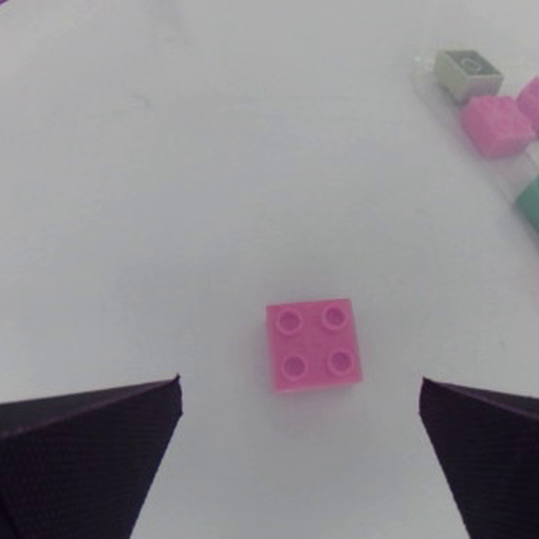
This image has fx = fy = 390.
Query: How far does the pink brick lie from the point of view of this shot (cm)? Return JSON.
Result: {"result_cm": 13.7}
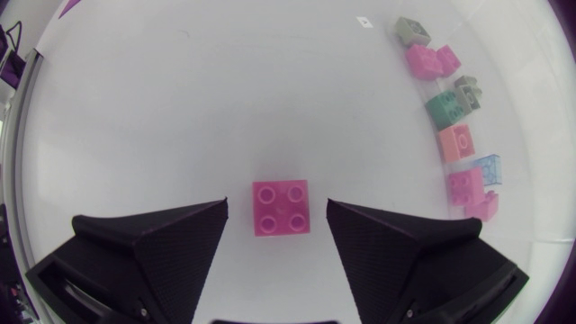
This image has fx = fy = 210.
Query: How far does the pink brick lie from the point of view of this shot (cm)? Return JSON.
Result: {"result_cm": 11.0}
